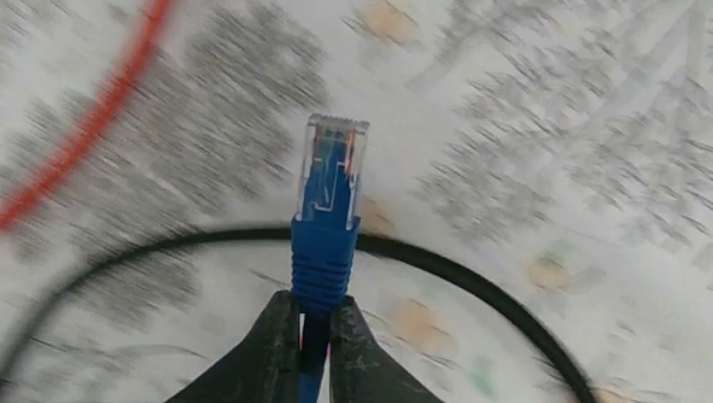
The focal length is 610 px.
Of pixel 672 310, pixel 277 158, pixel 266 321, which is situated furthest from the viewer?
pixel 277 158

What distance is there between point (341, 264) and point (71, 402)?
0.14 meters

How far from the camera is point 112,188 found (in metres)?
0.21

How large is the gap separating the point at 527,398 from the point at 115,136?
0.16m

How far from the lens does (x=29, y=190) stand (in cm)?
21.3

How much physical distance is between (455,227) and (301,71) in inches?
2.74

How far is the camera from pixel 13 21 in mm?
218

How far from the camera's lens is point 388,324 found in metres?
0.19

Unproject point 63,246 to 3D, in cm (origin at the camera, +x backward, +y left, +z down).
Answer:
(-20.9, 10.4, 1.6)

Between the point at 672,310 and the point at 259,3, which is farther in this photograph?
the point at 259,3

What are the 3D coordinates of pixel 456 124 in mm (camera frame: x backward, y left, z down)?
(-188, -30, -23)

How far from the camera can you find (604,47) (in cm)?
18.3

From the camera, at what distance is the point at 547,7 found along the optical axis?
0.19m

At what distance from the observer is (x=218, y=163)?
20.1cm

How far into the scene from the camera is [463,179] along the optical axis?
187 millimetres

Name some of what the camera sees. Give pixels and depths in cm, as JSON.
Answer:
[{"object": "plug", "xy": [335, 166], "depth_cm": 11.9}]

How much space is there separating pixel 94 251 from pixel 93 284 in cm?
1.1

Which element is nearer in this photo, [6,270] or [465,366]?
[465,366]
